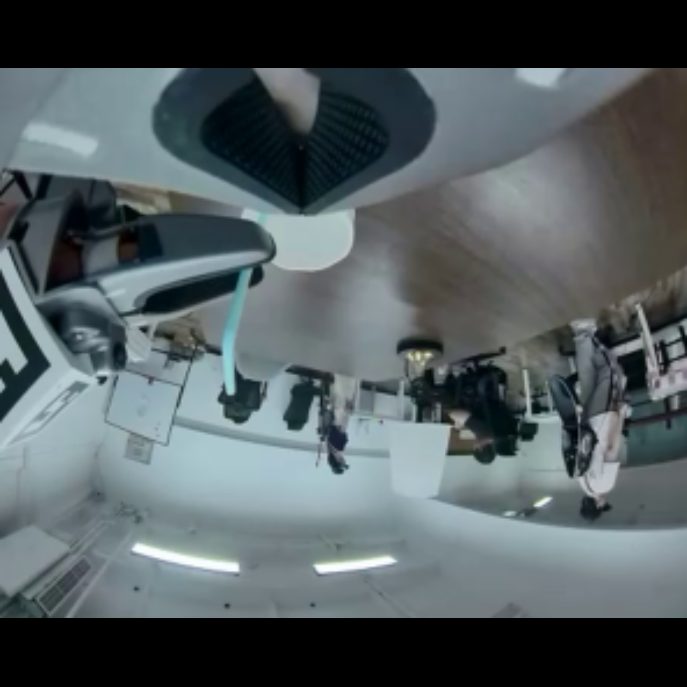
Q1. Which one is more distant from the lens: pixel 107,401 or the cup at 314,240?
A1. pixel 107,401

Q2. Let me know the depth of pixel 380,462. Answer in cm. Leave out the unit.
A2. 436

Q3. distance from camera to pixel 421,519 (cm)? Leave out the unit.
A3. 382

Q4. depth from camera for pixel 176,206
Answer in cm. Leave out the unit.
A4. 23

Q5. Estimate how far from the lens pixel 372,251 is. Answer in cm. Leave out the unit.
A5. 31

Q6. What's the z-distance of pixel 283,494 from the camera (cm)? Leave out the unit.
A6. 343

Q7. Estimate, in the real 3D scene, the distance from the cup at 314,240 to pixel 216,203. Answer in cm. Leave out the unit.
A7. 16

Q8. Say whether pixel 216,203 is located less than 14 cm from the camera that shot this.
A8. No.

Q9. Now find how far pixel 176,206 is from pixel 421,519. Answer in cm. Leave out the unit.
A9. 534

